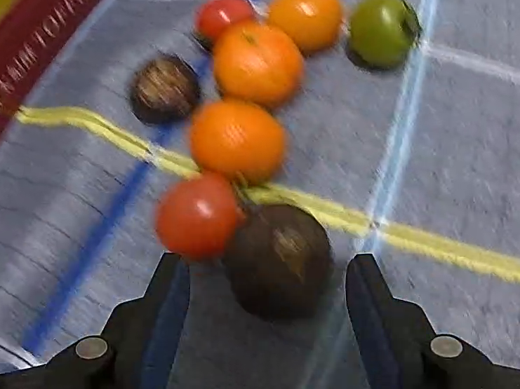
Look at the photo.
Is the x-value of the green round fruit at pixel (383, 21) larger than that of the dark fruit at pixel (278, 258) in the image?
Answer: Yes
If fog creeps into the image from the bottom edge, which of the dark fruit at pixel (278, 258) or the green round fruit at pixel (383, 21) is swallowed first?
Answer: The dark fruit
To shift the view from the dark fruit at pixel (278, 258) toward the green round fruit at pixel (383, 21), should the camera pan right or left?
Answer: Right
